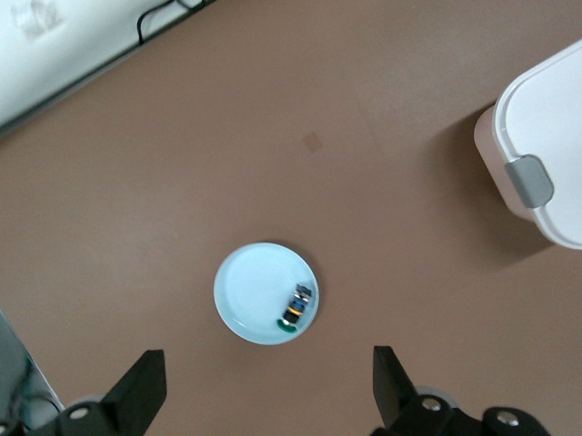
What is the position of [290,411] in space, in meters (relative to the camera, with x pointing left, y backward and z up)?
(0.006, -0.662, -0.357)

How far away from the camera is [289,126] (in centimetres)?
59.6

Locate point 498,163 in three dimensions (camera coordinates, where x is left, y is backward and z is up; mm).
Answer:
(-284, -484, 80)

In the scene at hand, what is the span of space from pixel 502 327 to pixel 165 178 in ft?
2.12

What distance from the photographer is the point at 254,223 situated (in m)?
0.62

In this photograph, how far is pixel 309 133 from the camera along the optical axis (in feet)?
1.95

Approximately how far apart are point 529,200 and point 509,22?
31.1 cm

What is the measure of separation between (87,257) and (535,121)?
0.74 meters

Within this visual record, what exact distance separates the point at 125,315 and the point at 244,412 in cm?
29.4

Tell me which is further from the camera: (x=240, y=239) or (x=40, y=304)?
(x=40, y=304)

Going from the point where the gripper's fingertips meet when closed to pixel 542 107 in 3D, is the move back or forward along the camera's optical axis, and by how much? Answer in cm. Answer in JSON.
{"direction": "forward", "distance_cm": 24.9}

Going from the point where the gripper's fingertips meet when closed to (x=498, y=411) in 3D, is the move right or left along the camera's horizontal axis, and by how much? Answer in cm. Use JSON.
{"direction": "right", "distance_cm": 6.9}

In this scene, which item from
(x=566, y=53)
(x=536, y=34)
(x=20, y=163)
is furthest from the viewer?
(x=20, y=163)

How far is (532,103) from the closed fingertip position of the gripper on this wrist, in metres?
0.44

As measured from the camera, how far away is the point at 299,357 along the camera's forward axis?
64.6cm

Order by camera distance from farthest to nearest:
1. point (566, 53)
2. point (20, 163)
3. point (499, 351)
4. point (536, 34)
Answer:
point (20, 163) > point (499, 351) > point (536, 34) > point (566, 53)

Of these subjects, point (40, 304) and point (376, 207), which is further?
point (40, 304)

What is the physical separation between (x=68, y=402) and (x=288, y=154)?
0.66 meters

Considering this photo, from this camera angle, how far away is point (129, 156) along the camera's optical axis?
0.63 meters

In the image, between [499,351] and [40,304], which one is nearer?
[499,351]

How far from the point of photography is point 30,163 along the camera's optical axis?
0.65 m

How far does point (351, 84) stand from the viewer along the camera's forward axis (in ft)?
1.90

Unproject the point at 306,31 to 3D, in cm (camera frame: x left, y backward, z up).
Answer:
(-2.0, -57.4, 31.3)

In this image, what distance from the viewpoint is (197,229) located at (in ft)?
2.08

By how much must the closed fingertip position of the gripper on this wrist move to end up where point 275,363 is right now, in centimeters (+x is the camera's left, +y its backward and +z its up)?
(2.3, -48.8, -20.1)

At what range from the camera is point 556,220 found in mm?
428

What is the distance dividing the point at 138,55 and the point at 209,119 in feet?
0.54
